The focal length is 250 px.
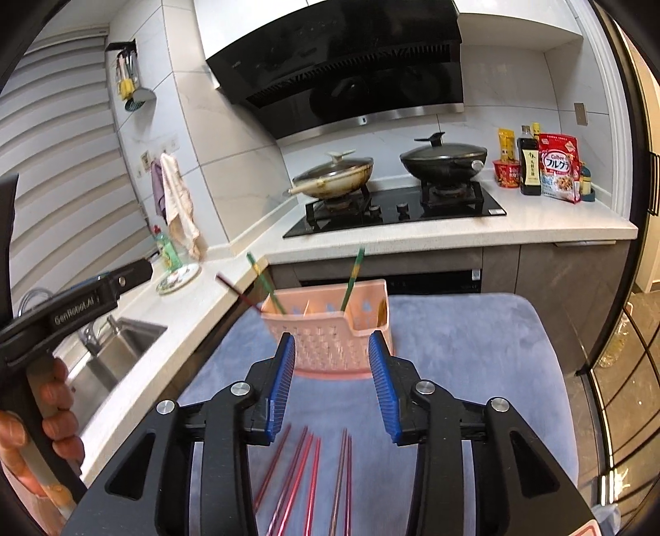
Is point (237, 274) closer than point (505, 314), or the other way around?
point (505, 314)

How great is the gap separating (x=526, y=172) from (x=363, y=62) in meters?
0.717

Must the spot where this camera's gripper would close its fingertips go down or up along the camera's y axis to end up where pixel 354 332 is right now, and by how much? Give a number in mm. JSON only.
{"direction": "down", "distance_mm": 40}

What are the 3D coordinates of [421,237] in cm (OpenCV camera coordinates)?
(23.8, -10.5, 64.6)

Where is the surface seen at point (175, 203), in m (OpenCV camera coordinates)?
(-0.574, -0.273, 0.788)

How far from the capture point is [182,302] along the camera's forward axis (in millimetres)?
691

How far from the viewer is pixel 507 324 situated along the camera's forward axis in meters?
0.390

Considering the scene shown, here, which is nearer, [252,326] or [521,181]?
[252,326]

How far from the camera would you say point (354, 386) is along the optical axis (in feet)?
1.276

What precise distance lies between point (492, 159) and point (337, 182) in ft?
2.489

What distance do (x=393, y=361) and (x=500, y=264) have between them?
0.702 m

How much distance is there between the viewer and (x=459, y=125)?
0.889 metres

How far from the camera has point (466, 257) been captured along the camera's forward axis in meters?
0.645

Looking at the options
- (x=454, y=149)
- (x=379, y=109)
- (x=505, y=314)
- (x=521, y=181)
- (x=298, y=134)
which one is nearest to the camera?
(x=505, y=314)

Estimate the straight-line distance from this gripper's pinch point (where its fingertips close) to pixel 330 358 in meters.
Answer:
0.269

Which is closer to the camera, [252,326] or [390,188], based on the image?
[252,326]

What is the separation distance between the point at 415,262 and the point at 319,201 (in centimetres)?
47.5

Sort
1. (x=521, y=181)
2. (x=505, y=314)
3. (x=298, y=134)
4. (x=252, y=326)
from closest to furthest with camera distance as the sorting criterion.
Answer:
1. (x=505, y=314)
2. (x=252, y=326)
3. (x=521, y=181)
4. (x=298, y=134)

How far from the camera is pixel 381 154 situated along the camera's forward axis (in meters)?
1.083

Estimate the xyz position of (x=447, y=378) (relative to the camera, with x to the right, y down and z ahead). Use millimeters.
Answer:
(181, 159, 348)

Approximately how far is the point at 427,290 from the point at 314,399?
1.672ft

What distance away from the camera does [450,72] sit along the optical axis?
65.3 cm

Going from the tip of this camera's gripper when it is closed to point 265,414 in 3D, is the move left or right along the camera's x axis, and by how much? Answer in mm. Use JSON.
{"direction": "left", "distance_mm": 22}

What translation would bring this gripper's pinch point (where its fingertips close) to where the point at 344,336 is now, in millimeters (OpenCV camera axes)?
(17, 47, 222)

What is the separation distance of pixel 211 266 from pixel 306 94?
796mm

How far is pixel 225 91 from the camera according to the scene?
29.75 inches

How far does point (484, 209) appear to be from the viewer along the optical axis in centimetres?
67.6
